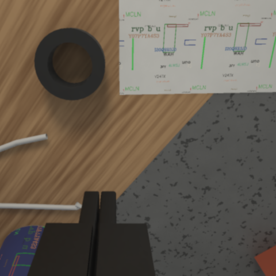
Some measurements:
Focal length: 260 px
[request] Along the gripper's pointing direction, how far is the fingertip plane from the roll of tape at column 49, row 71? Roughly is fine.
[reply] 4in
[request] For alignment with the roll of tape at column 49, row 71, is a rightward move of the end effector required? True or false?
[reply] False
